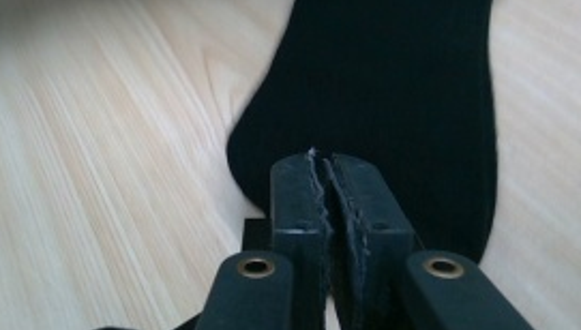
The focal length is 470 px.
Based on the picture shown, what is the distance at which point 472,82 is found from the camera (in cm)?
18.6

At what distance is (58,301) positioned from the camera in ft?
0.498

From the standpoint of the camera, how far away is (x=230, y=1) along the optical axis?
0.763ft

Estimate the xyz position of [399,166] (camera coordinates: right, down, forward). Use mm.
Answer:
(39, 0, 170)

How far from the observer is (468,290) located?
65 mm

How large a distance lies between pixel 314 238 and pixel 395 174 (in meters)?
0.097

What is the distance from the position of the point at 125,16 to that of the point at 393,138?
5.94 inches

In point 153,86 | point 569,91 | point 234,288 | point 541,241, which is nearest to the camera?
point 234,288

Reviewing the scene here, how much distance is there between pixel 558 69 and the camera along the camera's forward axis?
0.186 meters

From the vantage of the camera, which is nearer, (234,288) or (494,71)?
(234,288)

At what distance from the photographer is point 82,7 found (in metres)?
0.242

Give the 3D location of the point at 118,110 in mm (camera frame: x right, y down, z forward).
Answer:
(-73, -23, 197)

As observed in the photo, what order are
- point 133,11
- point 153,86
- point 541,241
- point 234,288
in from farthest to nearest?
point 133,11, point 153,86, point 541,241, point 234,288

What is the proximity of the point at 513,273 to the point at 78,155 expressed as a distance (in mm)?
164

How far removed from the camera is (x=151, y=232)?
0.163 m

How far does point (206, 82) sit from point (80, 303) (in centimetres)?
10.1

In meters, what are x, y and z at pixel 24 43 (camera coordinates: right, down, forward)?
(-0.134, -0.061, 0.230)

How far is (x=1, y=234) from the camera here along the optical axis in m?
0.168

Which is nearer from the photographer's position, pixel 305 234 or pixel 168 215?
pixel 305 234

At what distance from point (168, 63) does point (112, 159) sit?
5.5cm

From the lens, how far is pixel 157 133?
0.617 feet

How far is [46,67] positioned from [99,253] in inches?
4.28

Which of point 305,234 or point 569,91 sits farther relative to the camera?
point 569,91
